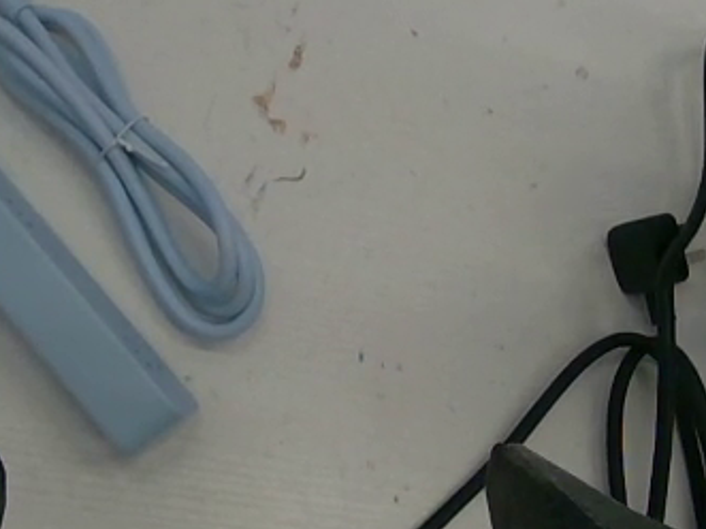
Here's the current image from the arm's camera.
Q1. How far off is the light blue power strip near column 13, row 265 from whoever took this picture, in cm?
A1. around 31.5 cm

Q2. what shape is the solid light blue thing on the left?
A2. a long rectangular bar

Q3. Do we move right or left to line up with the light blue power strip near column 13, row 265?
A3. left

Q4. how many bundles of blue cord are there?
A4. one

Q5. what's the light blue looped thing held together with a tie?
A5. a bundled cable

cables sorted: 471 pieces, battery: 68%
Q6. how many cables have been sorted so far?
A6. 471 pieces

